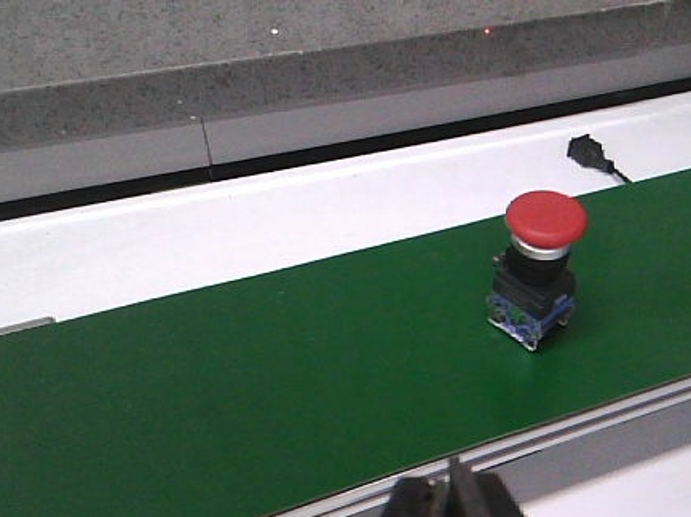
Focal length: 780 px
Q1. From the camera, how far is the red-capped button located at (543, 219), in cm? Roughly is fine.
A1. 35 cm

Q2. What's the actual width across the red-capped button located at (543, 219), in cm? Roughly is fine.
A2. 4 cm

